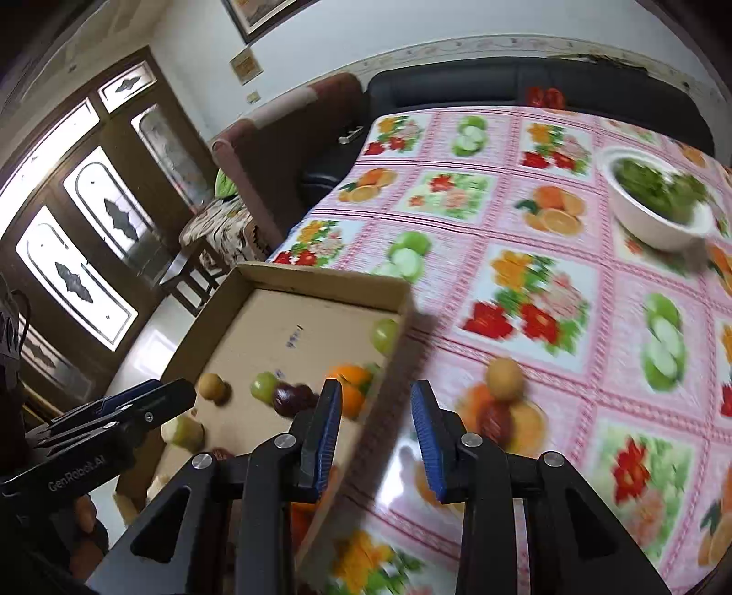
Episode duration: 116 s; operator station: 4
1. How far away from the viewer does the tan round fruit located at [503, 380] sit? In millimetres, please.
149 millimetres.
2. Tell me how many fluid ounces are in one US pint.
There are 16 US fluid ounces in one US pint.
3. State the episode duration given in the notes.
The episode duration is 116 seconds.
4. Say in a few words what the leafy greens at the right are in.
In a white bowl
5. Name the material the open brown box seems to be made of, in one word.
Cardboard
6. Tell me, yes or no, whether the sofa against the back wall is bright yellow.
No, it's black.
